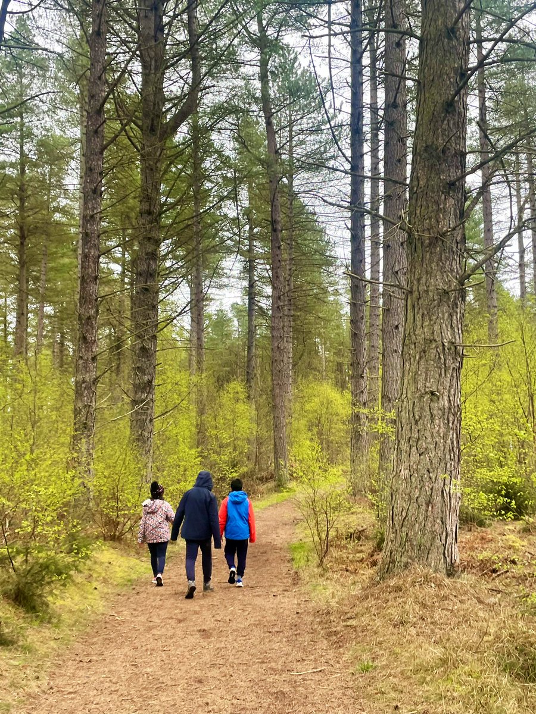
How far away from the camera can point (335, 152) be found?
10430mm

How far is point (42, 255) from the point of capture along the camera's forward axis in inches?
655

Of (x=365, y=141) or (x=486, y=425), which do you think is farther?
(x=365, y=141)

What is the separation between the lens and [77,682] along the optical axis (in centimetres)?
349

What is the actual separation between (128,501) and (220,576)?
74.8 inches

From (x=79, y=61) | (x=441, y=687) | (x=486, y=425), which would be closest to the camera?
(x=441, y=687)

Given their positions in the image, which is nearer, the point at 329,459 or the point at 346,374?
the point at 329,459

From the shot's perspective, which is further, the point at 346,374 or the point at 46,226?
the point at 346,374

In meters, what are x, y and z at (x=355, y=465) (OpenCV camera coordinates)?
(1.94, 2.40, 9.94)

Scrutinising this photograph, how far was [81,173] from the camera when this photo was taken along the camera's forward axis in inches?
467

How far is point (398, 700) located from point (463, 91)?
5.24 m

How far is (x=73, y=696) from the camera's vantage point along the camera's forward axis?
3.26m

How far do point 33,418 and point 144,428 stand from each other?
2555mm

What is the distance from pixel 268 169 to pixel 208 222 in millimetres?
3165

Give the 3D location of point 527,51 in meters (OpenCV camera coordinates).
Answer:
(3.82, -4.50, 6.64)

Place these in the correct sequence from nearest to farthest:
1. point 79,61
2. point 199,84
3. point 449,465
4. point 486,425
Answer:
point 449,465 < point 486,425 < point 199,84 < point 79,61

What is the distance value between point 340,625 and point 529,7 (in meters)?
5.38

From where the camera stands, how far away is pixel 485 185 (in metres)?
3.79

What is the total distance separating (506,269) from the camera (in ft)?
18.2

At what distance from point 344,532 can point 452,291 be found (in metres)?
5.03

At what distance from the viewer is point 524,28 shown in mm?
5211

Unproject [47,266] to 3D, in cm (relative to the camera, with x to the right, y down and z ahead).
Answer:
(-849, -350, 1739)

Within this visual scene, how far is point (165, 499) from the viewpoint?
888 centimetres
